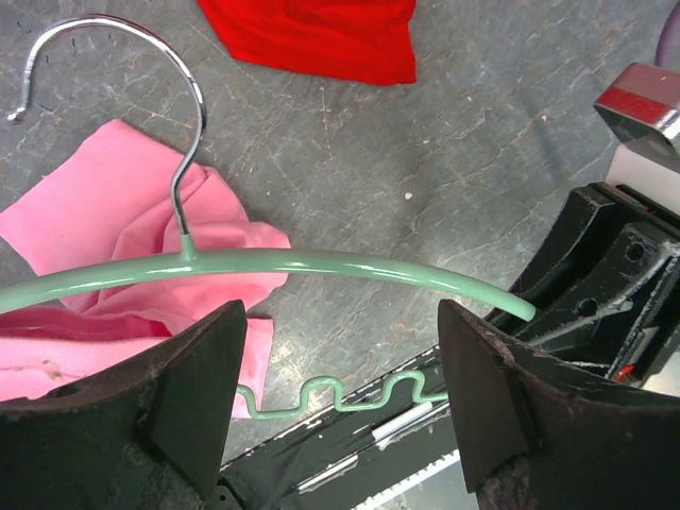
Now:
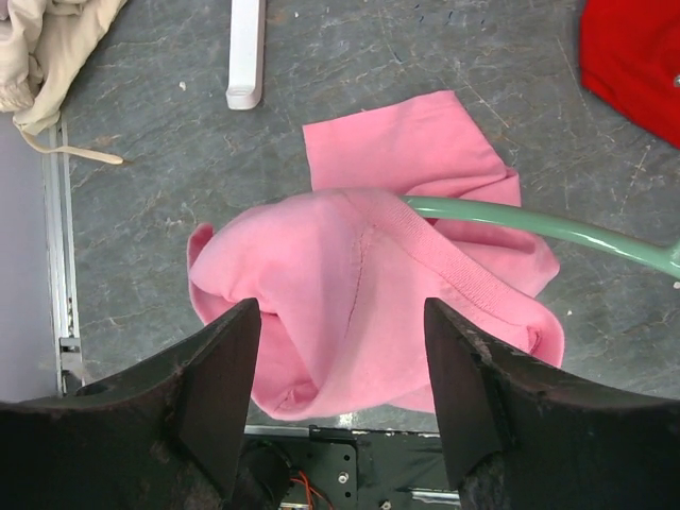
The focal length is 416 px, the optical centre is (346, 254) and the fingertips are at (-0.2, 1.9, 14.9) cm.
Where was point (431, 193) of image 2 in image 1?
[144, 230]
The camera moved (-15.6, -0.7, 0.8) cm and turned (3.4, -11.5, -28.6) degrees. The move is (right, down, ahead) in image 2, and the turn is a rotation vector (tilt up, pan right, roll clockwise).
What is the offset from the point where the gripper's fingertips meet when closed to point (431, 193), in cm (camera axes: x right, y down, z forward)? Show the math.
Same point in image 1: (144, 230)
Lens distortion: small
With the camera's turn undone = (144, 230) rotated by (-3.4, 11.5, 28.6) degrees = (264, 187)
Parallax in x = 264 − 431 = -167 px
Pixels from centre = 264 − 346 = -82 px
Depth = (focal length × move right − pixels from centre × move ahead) ÷ parallax = (416 × (-15.6) − (-82) × 0.8) ÷ (-167) = (-6489.6 − (-65.6)) ÷ (-167) = -6424 ÷ (-167) = 38.5 cm
Right of the camera = (x − centre x) × depth ÷ focal length = (431 − 346) × 38.5 ÷ 416 = 7.9 cm
Down from the camera = (y − centre y) × depth ÷ focal length = (193 − 254) × 38.5 ÷ 416 = -5.6 cm
Offset = (right, down, depth) − fingertips = (7.9, -5.6, 38.5) − (-0.2, 1.9, 14.9) = (8.1, -7.5, 23.6) cm
Would the fingertips close on that exact spot? no
